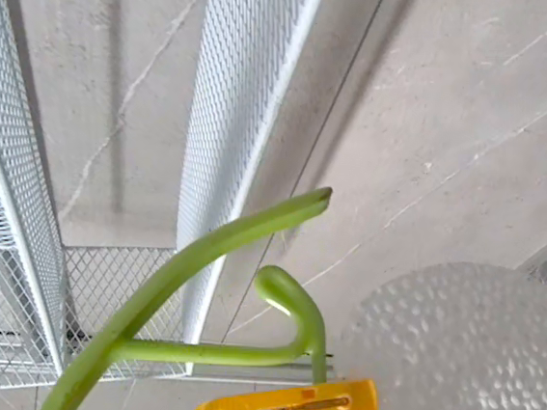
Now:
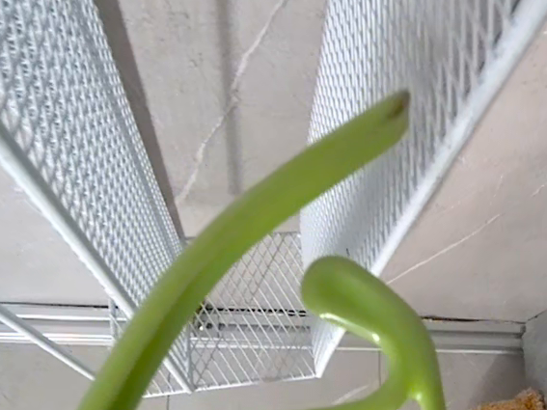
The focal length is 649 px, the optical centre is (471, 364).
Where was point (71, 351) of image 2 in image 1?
out of view
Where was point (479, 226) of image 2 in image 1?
[342, 255]
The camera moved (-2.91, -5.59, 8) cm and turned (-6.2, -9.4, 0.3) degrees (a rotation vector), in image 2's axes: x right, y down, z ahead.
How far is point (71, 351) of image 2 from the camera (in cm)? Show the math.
In image 1: out of view, so can't triangulate
Estimated depth ≈ 73.1 cm
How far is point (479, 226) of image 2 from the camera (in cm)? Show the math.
In image 1: (342, 255)
Lens distortion: small, but non-square pixels can throw off triangulation
Estimated depth ≈ 52.7 cm
